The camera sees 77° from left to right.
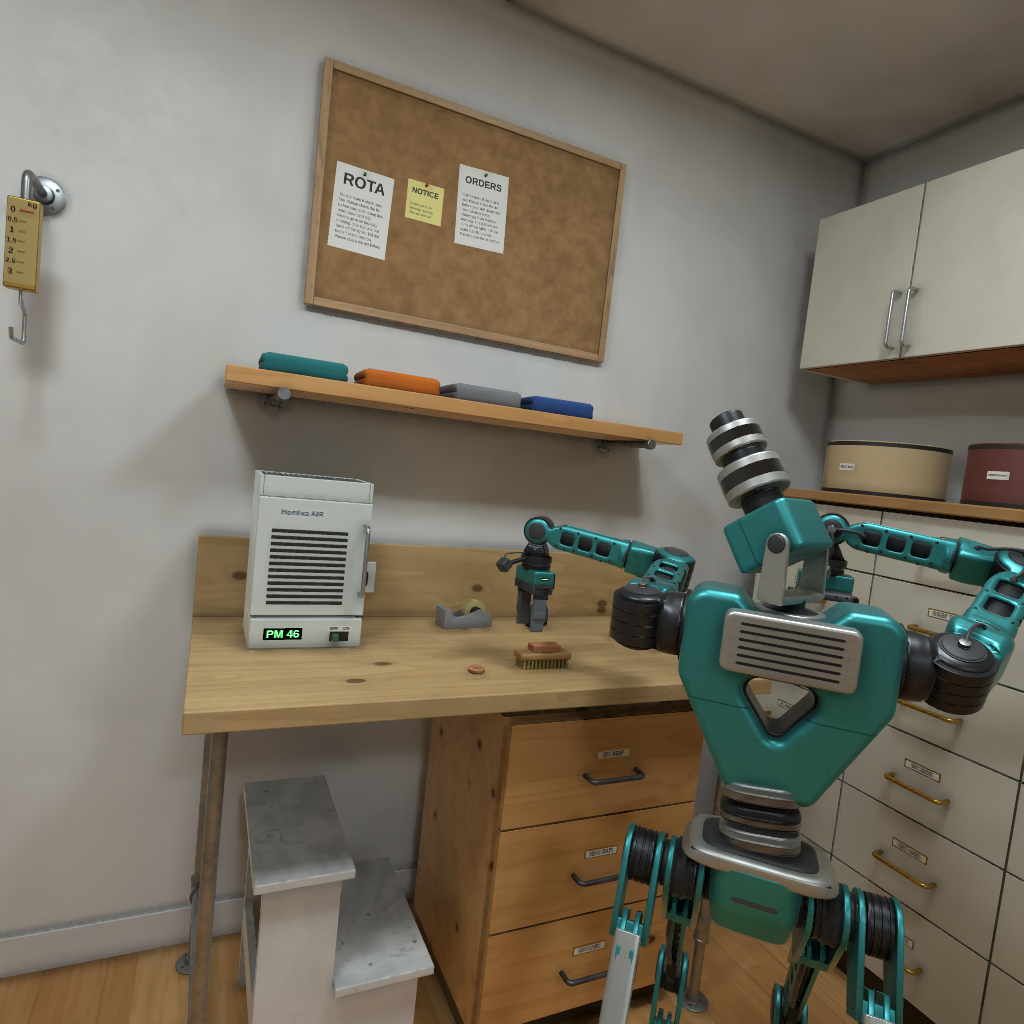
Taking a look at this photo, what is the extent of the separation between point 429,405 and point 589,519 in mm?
734

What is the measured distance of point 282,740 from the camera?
1.751 m

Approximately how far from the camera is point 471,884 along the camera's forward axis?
4.873 feet

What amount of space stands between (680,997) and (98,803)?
1.388 metres

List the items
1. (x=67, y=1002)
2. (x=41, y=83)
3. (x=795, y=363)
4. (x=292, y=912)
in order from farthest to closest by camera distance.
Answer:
(x=795, y=363)
(x=67, y=1002)
(x=41, y=83)
(x=292, y=912)

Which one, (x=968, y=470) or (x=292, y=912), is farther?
(x=968, y=470)

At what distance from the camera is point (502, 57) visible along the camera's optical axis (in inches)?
70.82

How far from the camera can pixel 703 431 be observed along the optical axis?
2.239 metres

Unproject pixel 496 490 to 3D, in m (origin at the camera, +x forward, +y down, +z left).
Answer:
(1.935, -0.064, 0.046)

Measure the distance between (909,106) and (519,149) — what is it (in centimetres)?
129.0

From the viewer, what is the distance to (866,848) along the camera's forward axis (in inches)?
69.02

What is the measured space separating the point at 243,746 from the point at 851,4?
249.2 centimetres

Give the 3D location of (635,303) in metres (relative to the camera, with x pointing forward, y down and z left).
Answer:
(2.067, -0.666, -0.395)

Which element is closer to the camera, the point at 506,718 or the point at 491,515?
the point at 506,718

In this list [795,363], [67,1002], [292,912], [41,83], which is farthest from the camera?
[795,363]

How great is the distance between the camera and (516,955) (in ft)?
4.745

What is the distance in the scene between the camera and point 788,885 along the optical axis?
907mm

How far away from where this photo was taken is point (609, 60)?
1.936m

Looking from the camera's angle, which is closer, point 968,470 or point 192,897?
point 192,897

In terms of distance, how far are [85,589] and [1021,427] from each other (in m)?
2.560

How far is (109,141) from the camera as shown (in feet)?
4.743

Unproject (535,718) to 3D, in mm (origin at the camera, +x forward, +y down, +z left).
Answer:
(1424, 454, -52)

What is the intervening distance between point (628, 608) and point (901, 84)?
197.9cm
